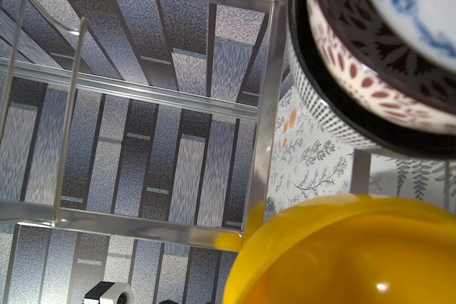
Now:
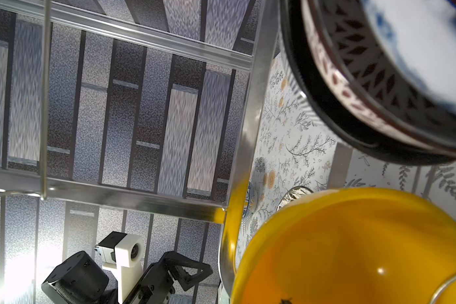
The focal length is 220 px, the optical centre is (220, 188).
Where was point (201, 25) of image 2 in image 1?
[207, 83]
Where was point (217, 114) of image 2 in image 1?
[223, 159]
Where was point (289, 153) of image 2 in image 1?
[297, 188]
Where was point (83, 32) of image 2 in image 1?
[103, 95]
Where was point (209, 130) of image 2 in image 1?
[217, 174]
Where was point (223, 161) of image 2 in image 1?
[231, 203]
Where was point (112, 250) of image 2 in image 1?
moved
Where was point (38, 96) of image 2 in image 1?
[58, 151]
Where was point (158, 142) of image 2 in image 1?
[167, 187]
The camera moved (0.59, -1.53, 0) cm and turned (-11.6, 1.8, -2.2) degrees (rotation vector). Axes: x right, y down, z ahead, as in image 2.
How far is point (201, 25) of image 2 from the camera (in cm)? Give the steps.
In image 1: (207, 83)
Lens distortion: small, but non-square pixels can throw off triangulation
Depth by eye: about 53.3 cm
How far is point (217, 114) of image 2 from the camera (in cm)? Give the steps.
In image 1: (223, 159)
Lens distortion: small, but non-square pixels can throw off triangulation
Depth by eye: about 69.2 cm
